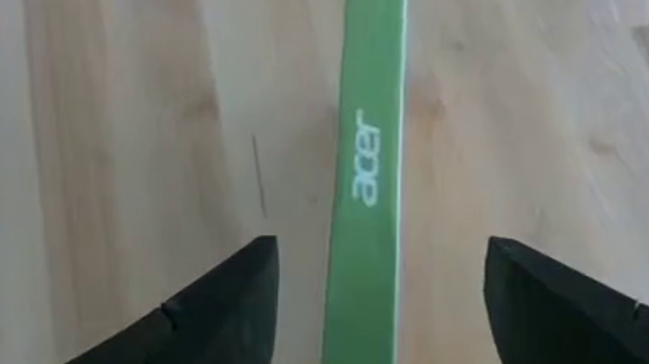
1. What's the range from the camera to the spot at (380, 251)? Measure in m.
~0.121 meters
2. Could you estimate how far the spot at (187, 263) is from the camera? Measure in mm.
~207 millimeters
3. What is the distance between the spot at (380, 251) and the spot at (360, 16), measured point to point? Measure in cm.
~6.0 centimeters
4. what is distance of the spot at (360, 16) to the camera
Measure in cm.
~14.0 centimeters
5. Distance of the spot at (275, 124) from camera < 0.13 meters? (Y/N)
N
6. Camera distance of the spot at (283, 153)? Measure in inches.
~8.6 inches
